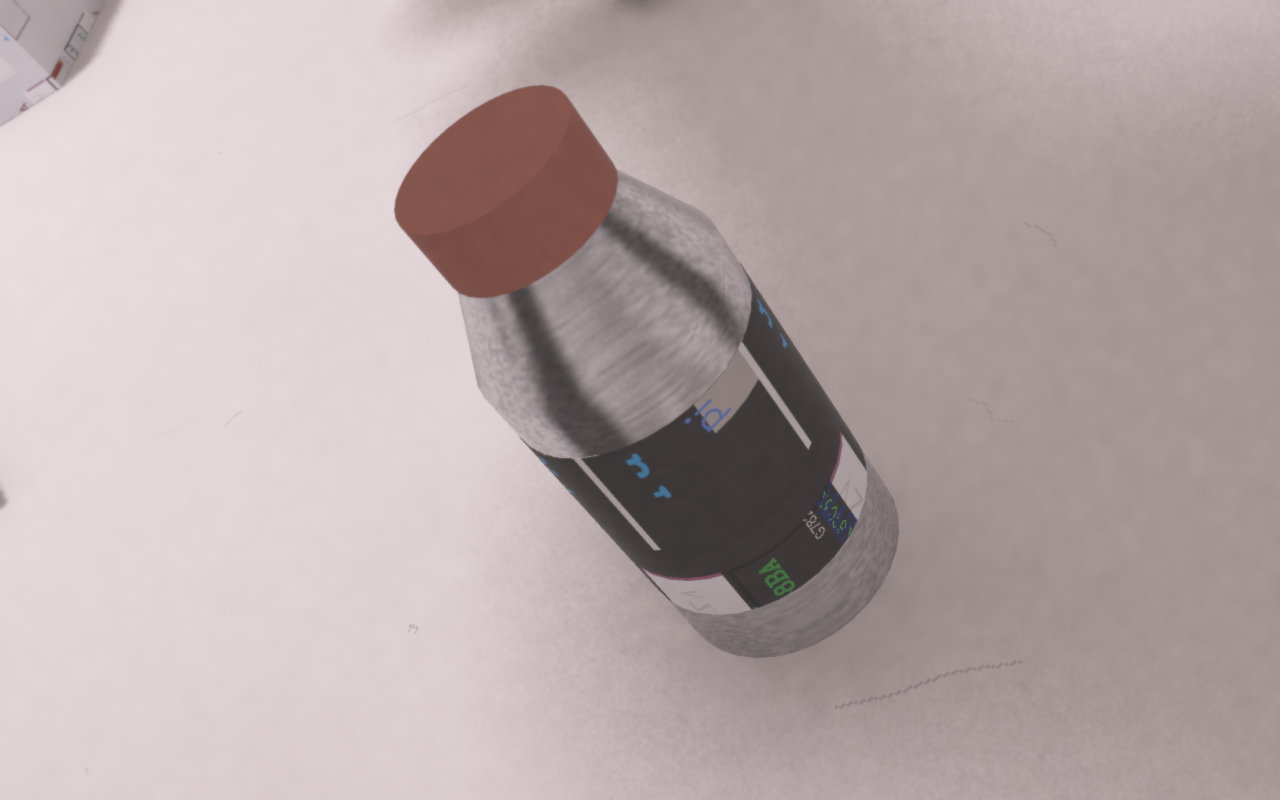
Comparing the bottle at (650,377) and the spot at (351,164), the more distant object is the spot at (351,164).
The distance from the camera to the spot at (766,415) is 0.207 meters.
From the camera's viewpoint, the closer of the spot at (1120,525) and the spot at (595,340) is the spot at (595,340).
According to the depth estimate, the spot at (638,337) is 0.190 meters from the camera.
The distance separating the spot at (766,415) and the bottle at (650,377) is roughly 0.024 meters.
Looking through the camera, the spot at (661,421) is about 0.197 meters away.
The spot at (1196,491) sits 0.216 meters from the camera.
